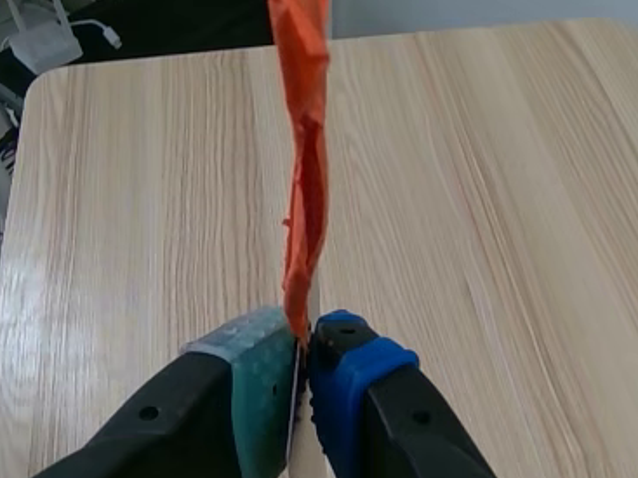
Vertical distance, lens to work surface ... 16.1 in
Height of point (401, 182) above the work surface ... 0.0 in
